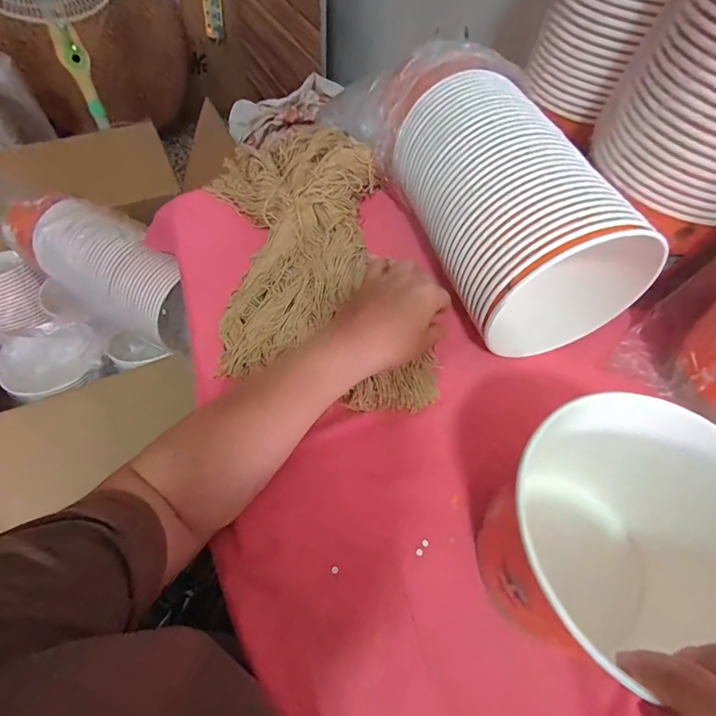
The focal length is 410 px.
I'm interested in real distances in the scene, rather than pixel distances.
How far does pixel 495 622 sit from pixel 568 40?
1.850 ft

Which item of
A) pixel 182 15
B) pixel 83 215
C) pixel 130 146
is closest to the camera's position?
pixel 83 215

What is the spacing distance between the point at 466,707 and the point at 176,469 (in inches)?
10.54

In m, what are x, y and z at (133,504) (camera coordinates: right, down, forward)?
(-0.155, 0.101, 0.281)

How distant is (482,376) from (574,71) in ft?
1.138

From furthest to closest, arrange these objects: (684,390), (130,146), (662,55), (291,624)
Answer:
(130,146)
(684,390)
(662,55)
(291,624)

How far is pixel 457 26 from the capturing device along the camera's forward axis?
2.818ft

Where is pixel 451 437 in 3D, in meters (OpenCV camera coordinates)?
(0.087, 0.074, 0.379)

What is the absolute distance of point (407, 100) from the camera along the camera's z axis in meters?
0.479

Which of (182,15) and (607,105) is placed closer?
(607,105)

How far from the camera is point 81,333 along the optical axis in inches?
28.55

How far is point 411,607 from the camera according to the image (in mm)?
315

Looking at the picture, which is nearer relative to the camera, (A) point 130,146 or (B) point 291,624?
(B) point 291,624

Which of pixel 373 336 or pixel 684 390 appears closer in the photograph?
pixel 373 336

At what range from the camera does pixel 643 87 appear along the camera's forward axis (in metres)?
0.361

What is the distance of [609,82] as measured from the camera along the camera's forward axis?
0.410 meters

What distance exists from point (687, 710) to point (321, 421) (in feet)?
0.950

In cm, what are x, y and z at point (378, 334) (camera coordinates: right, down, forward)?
(1.6, -1.8, 32.3)

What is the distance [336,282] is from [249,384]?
0.475 ft

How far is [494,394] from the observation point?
1.330 feet

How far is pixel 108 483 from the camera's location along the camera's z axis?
0.306 m

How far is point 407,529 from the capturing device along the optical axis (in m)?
0.341

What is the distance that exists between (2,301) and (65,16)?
82.9 centimetres
